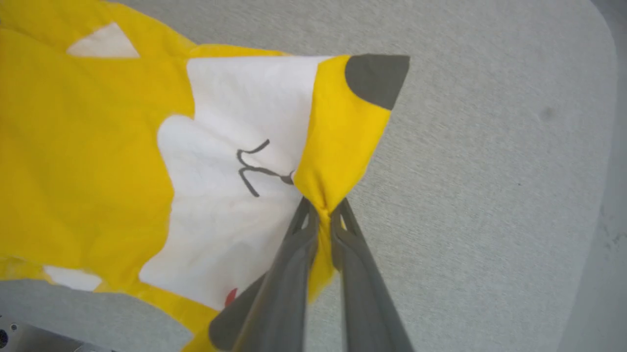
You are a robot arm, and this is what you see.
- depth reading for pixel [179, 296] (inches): 5.9
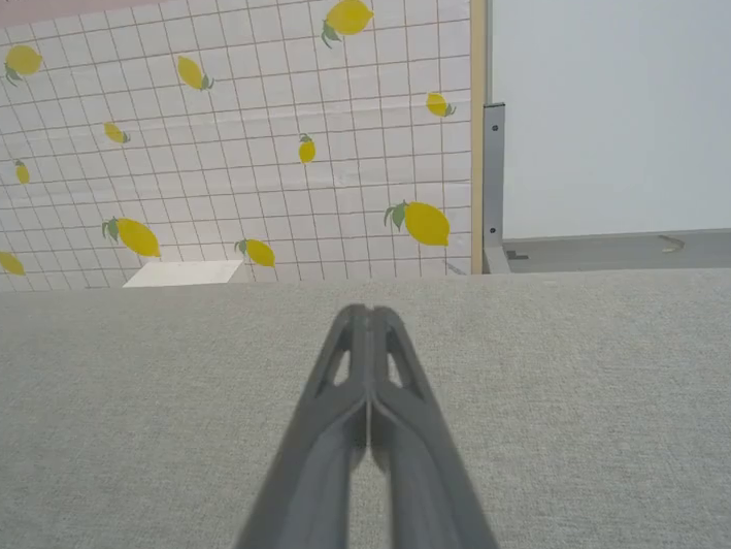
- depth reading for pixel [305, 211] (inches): 38.7
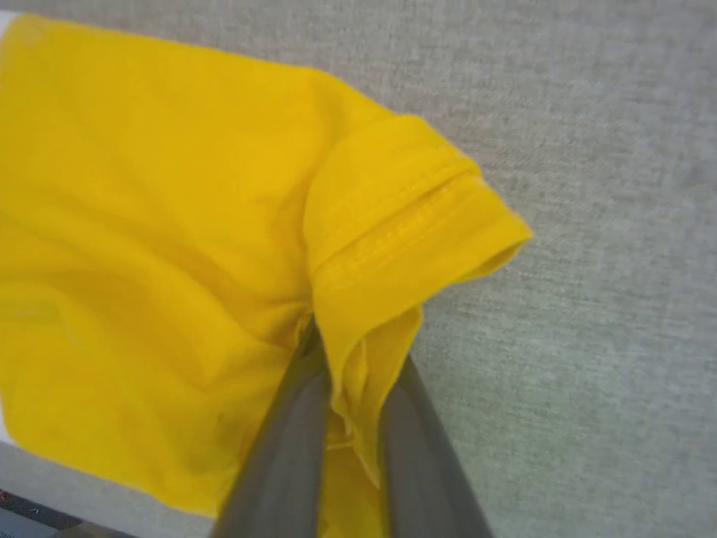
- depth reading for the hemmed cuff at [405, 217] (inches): 3.0
